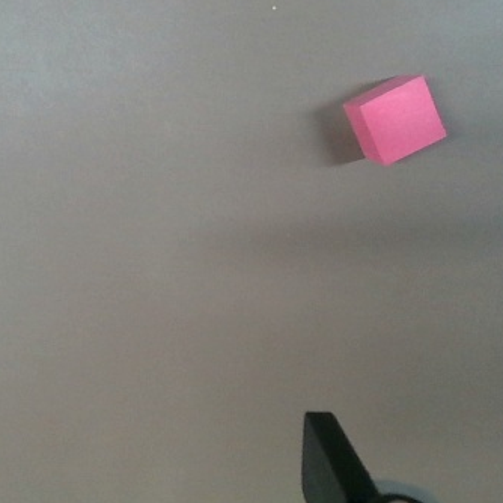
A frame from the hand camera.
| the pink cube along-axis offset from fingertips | 36 cm |
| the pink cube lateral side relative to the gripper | Right |
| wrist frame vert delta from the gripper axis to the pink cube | Up 12 cm |
